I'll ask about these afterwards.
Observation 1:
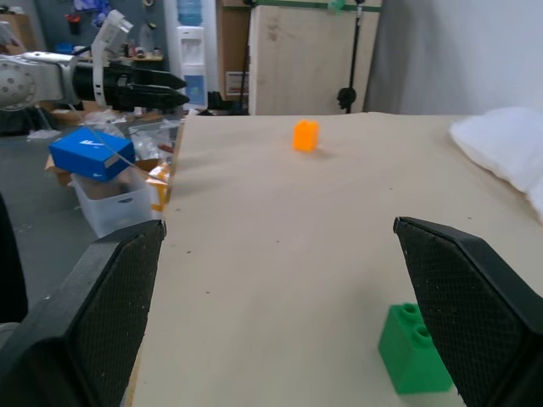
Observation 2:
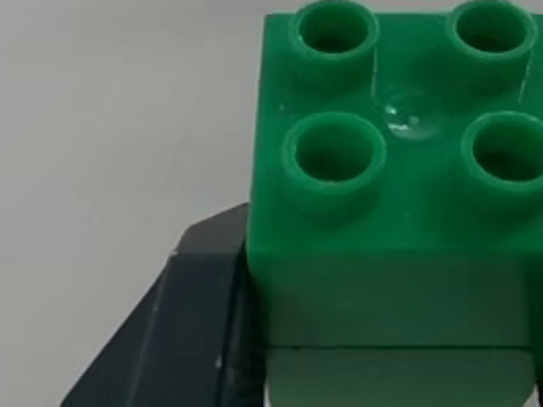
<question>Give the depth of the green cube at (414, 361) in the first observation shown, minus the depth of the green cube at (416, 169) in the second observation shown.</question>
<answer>3.8 inches.</answer>
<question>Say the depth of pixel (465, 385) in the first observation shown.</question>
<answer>2.7 inches.</answer>
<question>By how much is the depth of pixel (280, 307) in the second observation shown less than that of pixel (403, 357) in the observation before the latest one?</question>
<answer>4.0 inches.</answer>
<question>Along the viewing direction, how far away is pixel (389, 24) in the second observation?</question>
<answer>3.6 inches.</answer>
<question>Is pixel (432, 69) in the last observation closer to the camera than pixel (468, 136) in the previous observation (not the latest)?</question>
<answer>Yes.</answer>
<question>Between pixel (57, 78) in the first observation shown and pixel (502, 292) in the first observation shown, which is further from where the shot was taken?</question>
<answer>Pixel (57, 78) in the first observation shown.</answer>
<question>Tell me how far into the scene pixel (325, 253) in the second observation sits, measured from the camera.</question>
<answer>2.9 inches.</answer>
